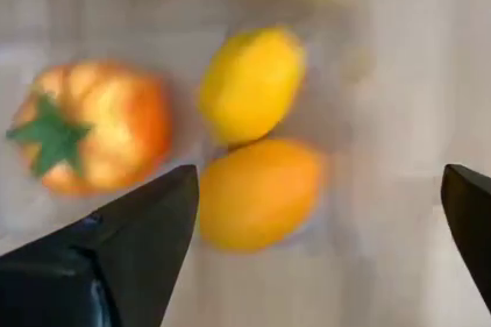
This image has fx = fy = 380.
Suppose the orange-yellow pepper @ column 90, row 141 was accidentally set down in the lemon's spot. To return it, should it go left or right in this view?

Left.

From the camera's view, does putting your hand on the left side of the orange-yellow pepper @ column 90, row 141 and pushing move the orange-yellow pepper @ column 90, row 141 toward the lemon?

Yes.

